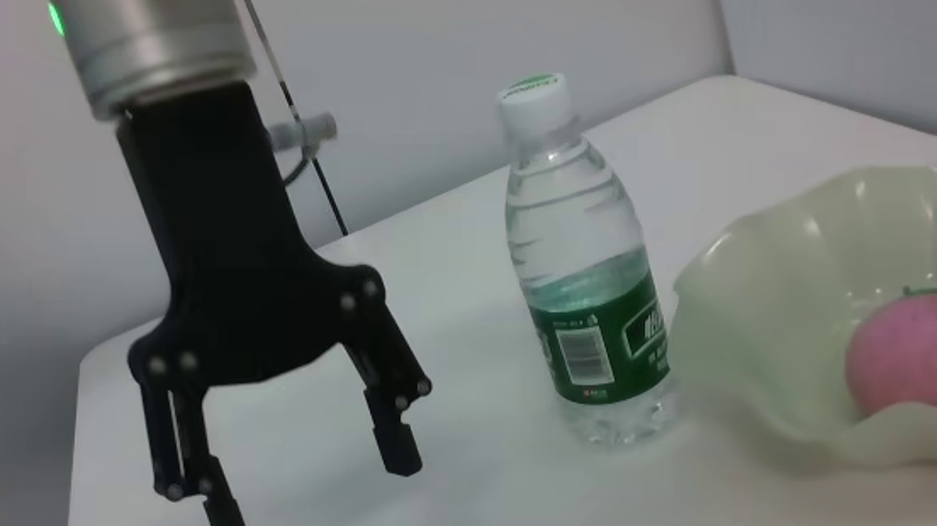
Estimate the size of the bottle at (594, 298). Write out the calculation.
Physical size: about 17.9 cm
Edges: (522, 82), (641, 437)
Apparent size = sqrt((641 - 522)^2 + (437 - 82)^2) = 374 px
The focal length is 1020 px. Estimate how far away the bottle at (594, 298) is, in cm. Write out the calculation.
Distance from the camera = focal length * physical size / apparent size = 1020 * 17.9 / 374 = 48.8 cm
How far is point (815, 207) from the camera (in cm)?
53.1
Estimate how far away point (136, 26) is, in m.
0.33
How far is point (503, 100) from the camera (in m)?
0.44
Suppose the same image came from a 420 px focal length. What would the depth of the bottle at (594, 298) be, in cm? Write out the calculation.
Distance from the camera = focal length * physical size / apparent size = 420 * 17.9 / 374 = 20.1 cm
